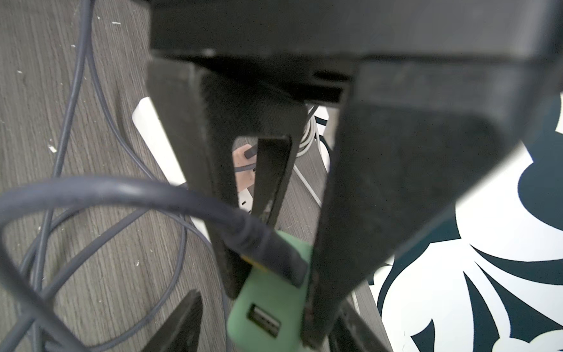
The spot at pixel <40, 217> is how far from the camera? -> 15.8 cm
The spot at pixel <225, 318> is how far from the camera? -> 22.9 cm
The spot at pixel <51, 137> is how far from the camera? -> 17.9 cm
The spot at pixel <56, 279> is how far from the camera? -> 15.3 cm
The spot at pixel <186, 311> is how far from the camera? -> 7.3 cm
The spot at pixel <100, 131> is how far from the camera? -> 20.7 cm
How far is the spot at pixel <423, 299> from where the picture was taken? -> 44.5 cm
